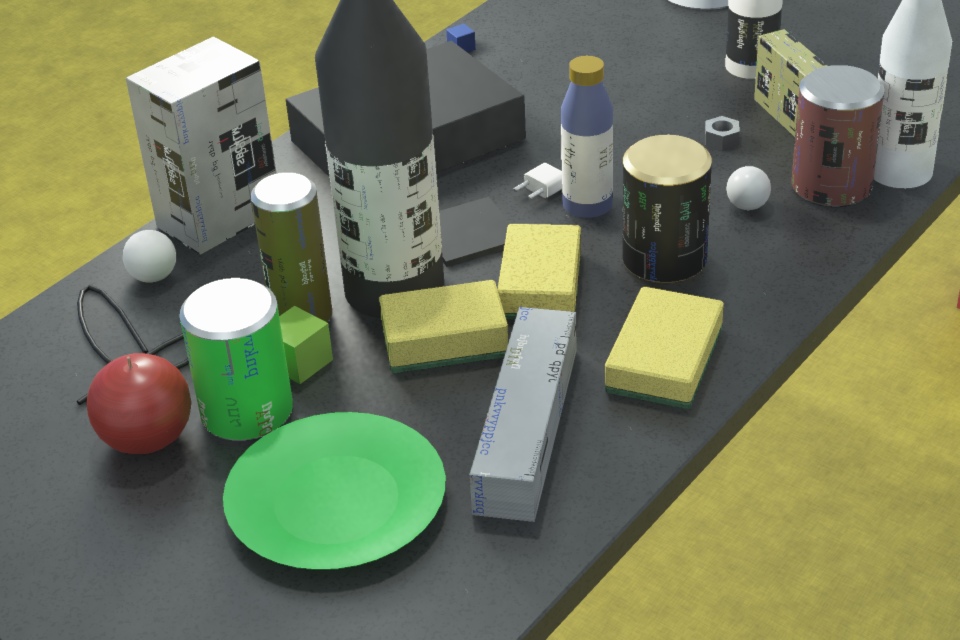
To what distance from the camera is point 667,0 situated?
1.821 m

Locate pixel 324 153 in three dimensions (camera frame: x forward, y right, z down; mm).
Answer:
(1561, -148, -159)

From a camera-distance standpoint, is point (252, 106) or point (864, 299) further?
point (864, 299)

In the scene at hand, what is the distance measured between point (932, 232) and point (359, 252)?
6.140ft

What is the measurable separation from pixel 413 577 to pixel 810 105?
1.882 ft

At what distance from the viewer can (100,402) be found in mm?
1240

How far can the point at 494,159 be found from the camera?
5.201 ft

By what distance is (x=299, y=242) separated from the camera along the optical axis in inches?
52.19

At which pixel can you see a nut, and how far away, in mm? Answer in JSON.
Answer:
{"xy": [722, 133], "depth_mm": 1570}

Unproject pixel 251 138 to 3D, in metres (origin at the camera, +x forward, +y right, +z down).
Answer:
(1.468, -0.205, -0.163)

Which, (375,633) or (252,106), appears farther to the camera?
(252,106)

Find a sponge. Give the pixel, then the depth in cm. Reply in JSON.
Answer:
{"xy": [443, 326], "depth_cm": 133.1}

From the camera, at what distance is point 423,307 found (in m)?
1.352

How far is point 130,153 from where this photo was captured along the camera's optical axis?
10.922ft

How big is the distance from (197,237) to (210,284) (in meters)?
0.217

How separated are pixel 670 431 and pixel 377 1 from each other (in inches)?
15.73

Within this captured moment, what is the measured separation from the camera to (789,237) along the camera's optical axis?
146.3 centimetres

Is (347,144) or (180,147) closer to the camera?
(347,144)

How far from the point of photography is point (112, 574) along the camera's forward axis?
3.878 feet
